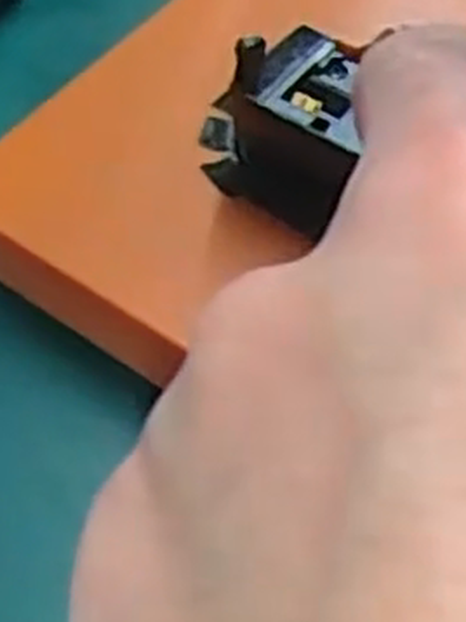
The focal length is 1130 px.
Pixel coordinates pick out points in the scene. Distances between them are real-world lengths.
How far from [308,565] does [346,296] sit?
0.02 meters

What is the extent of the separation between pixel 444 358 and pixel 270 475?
0.01m

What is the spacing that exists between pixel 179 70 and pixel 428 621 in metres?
0.15

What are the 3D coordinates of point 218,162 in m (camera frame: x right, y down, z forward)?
(-0.003, -0.025, 0.191)

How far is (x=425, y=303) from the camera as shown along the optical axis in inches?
3.42

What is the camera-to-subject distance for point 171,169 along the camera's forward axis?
0.19 m

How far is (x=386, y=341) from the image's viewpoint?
0.09 meters

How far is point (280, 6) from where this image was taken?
0.705 feet

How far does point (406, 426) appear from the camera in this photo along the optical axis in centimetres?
8.1

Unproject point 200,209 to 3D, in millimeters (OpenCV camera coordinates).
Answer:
(-5, -17, 185)

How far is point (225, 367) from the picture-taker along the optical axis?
0.309 feet

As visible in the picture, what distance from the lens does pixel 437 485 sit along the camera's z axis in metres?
0.08

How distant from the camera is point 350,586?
7.5 centimetres

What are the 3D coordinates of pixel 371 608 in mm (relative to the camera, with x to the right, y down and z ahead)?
(9, 19, 74)

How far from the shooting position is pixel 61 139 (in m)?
0.19
